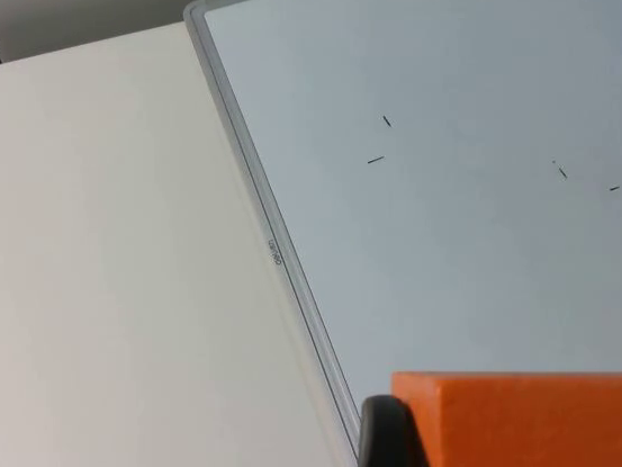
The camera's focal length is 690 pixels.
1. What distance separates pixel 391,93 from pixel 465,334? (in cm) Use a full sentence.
Pixel 391,93 and pixel 465,334 are 22 centimeters apart.
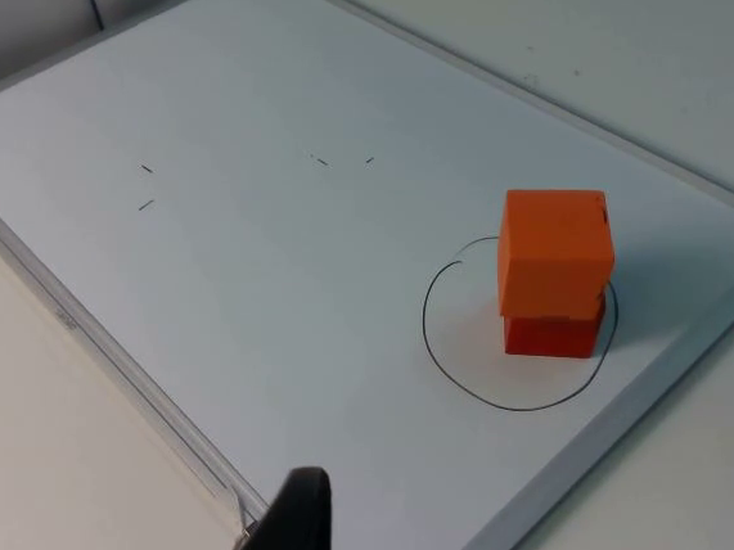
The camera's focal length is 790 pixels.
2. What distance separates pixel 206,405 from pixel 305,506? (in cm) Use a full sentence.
Pixel 206,405 and pixel 305,506 are 38 centimeters apart.
